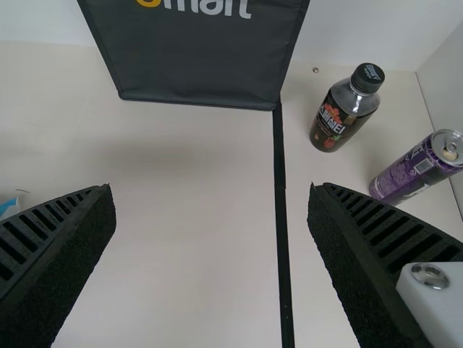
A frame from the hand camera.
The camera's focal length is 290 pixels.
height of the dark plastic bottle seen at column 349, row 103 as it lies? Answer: 165mm
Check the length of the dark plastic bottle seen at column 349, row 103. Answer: 162mm
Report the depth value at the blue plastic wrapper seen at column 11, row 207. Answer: 411mm
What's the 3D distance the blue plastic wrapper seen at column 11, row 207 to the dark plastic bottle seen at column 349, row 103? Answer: 513mm
